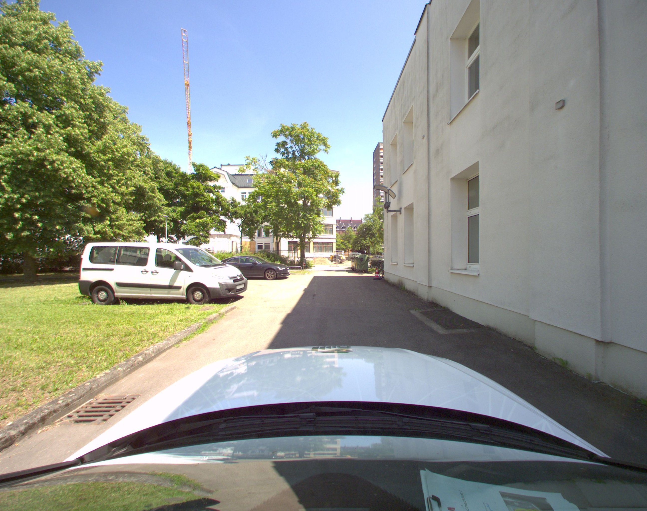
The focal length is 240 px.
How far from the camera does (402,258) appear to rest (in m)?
10.00

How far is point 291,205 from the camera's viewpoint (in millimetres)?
25220

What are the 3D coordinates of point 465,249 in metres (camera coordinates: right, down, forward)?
(3.44, -0.11, 6.05)

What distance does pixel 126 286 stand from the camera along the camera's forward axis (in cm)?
719

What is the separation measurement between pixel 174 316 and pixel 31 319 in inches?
104

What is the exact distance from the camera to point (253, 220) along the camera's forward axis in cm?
2432

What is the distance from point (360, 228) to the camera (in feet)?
215

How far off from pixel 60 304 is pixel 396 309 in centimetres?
931

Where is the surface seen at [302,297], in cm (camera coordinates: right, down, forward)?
(-88, 149, 843)

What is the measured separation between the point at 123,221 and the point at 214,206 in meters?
10.5

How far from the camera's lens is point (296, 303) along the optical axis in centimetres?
737

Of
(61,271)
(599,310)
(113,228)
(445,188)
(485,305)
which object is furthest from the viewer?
(61,271)

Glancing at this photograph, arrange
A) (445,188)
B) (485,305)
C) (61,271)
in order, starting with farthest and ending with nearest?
1. (61,271)
2. (445,188)
3. (485,305)

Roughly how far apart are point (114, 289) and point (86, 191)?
8.39 m

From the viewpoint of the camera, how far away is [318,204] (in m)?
22.6

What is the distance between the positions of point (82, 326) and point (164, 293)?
108 inches

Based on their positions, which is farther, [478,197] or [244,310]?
[244,310]

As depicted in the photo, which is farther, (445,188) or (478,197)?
(445,188)

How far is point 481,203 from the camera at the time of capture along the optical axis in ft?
15.6

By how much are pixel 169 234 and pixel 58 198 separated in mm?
11392

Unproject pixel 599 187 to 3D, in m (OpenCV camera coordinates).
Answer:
(3.03, -0.74, 2.70)

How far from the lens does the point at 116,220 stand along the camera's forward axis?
12997 millimetres

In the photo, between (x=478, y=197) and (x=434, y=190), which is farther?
(x=434, y=190)
